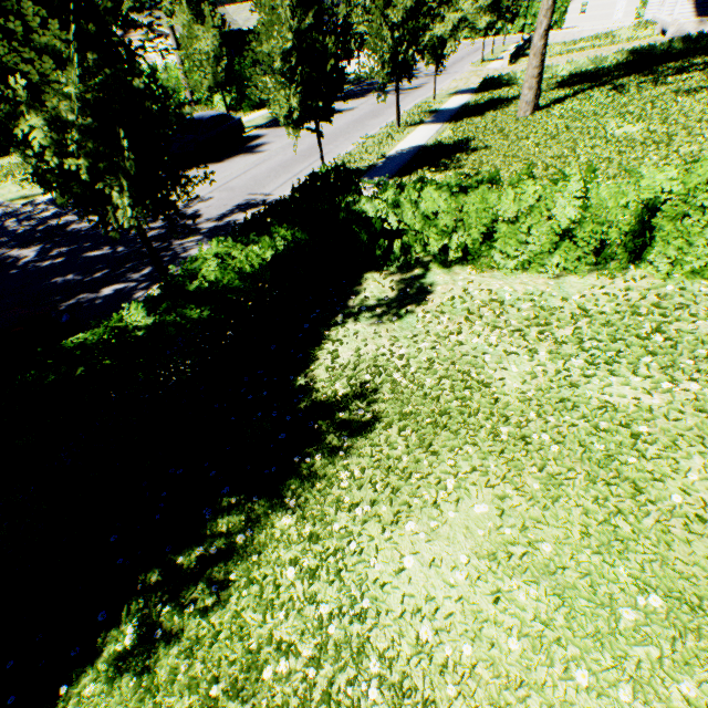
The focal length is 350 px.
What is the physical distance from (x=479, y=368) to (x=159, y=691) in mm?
4833

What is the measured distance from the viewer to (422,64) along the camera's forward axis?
3869 cm

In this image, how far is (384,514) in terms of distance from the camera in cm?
376

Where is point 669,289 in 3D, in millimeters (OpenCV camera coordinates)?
(4841, -992, 5426)

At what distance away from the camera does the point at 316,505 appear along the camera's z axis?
13.2 feet

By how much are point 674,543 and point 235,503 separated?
4.35 m

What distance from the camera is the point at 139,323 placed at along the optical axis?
486 cm

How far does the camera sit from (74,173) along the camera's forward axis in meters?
5.74

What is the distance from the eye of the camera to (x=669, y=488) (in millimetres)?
3400

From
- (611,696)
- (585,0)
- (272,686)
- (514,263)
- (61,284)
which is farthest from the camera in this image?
(585,0)

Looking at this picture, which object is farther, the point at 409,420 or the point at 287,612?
the point at 409,420

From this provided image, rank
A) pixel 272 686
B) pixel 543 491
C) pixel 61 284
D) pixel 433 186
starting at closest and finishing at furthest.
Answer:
pixel 272 686, pixel 543 491, pixel 433 186, pixel 61 284

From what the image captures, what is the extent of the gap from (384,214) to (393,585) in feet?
20.8

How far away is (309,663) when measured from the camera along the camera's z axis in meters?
2.93

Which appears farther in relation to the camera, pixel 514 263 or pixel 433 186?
pixel 433 186

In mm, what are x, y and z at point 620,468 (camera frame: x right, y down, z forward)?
(2699, 1162, 3592)

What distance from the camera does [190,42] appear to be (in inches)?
711

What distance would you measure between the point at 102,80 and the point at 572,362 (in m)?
7.33

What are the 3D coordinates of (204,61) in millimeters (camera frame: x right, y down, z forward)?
(-8072, -15756, 19062)

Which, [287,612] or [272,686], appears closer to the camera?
[272,686]

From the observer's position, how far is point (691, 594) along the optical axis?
2791 millimetres

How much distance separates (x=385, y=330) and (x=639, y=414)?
3641 mm

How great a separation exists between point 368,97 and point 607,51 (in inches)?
677
